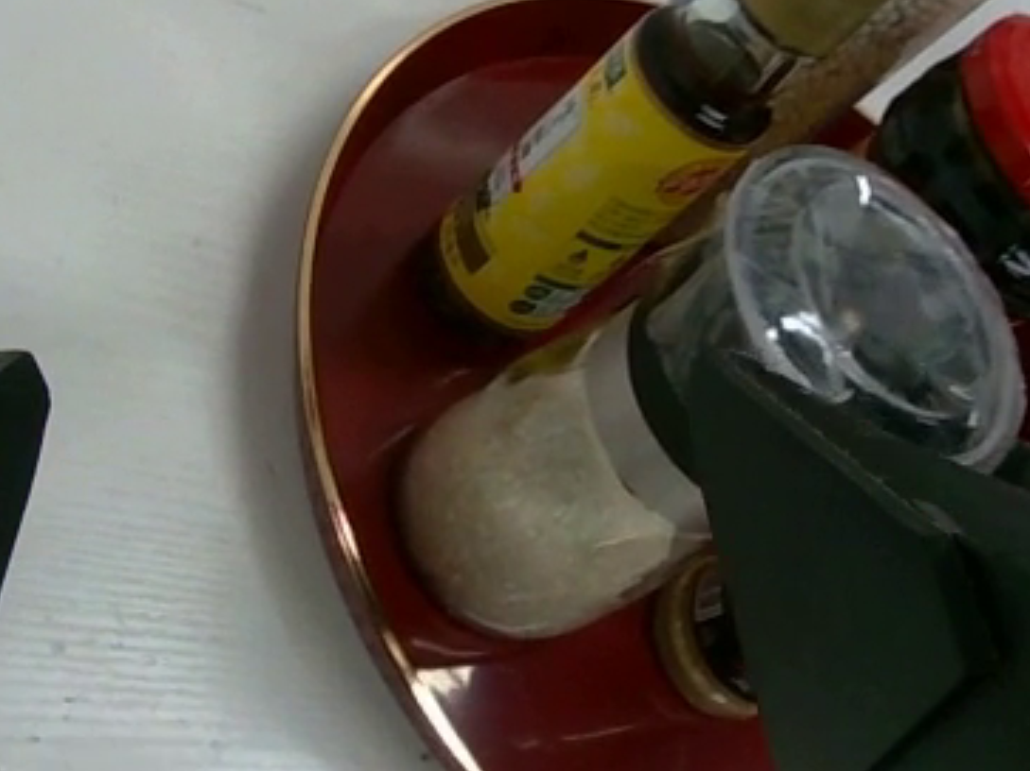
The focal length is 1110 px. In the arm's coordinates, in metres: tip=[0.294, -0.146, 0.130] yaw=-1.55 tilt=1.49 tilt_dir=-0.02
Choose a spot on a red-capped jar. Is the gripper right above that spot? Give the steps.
Red-capped jar: at (1025, 137)
Spot straight below the gripper: (123, 610)
Error right in the image ~ 0.142 m
Error up in the image ~ 0.078 m
Image right, in the arm's axes = (cos(yaw), sin(yaw)) = (cos(-1.55), sin(-1.55)) = (0.021, -1.000)
Image up, in the arm's axes = (-sin(yaw), cos(yaw)) = (1.000, 0.021)
Move = error right * image right + error up * image up = 0.142 * (0.021, -1.000) + 0.078 * (1.000, 0.021) = (0.081, -0.140) m
New position = tip + move = (0.294, -0.146) + (0.081, -0.140) = (0.375, -0.286) m
Length of the move = sqrt(0.081**2 + (-0.140)**2) = 0.162 m
Lined up (within 0.02 m)? 0.162 >= 0.02, so no
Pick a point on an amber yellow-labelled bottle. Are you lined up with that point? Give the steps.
Amber yellow-labelled bottle: at (673, 109)
Spot straight below the gripper: (123, 610)
Error right in the image ~ 0.075 m
Error up in the image ~ 0.084 m
Image right, in the arm's axes = (cos(yaw), sin(yaw)) = (cos(-1.55), sin(-1.55)) = (0.021, -1.000)
Image up, in the arm's axes = (-sin(yaw), cos(yaw)) = (1.000, 0.021)
Move = error right * image right + error up * image up = 0.075 * (0.021, -1.000) + 0.084 * (1.000, 0.021) = (0.086, -0.073) m
New position = tip + move = (0.294, -0.146) + (0.086, -0.073) = (0.380, -0.219) m
Length of the move = sqrt(0.086**2 + (-0.073)**2) = 0.113 m
Lined up (within 0.02 m)? 0.113 >= 0.02, so no
